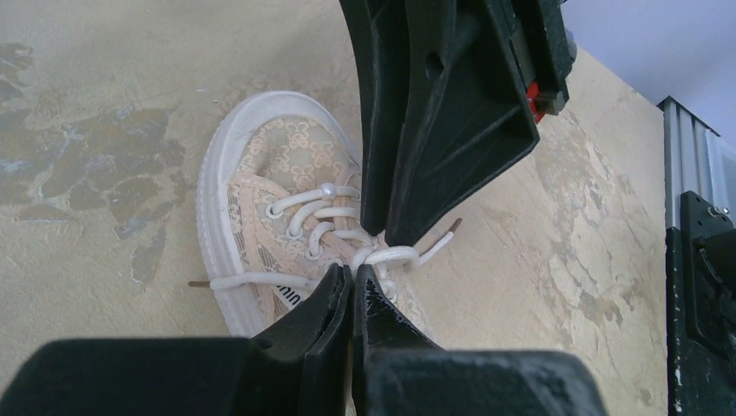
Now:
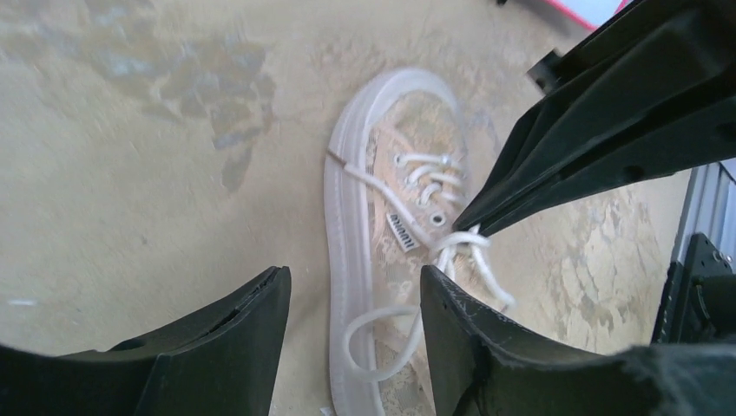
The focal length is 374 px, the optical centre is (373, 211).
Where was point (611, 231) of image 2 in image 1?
[595, 214]
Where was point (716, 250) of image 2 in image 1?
[710, 206]
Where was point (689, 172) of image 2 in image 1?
[661, 131]
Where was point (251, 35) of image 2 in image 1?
[147, 102]
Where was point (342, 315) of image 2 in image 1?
hidden
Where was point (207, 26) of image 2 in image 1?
[93, 103]
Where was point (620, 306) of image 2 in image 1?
[624, 293]
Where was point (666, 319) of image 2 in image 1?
[676, 294]
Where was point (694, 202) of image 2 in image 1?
[675, 160]
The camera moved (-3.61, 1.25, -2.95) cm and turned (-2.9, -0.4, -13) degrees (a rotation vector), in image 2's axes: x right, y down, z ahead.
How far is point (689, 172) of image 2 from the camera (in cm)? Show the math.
In image 1: (661, 131)
Lens distortion: small
With the camera's turn undone = (661, 131) rotated by (2.9, 0.4, 13) degrees = (680, 179)
Parallax in x = 680 − 689 = -9 px, too small to triangulate
Depth by eye ≈ 54.3 cm
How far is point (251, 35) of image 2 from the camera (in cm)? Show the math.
In image 1: (147, 102)
Lens distortion: small
With the camera's turn undone = (147, 102) rotated by (2.9, 0.4, 13) degrees = (179, 33)
Parallax in x = 179 − 251 = -72 px
Pixels from centre = 179 − 373 = -194 px
Depth = (focal length × move right − pixels from centre × move ahead) / parallax = (374 × (-3.61) − (-194) × (-2.95)) / (-72) = (-1350.14 − 572.3) / (-72) = -1922.44 / (-72) = 26.7 cm
